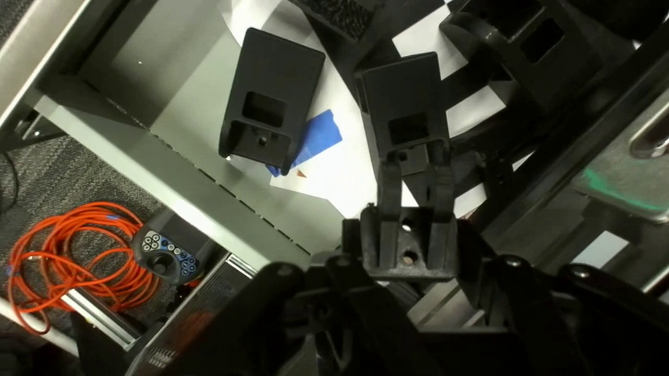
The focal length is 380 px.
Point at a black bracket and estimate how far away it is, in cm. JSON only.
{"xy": [279, 66], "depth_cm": 21.3}
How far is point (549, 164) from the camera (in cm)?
23.1
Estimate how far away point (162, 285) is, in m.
1.047
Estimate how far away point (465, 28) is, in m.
0.227
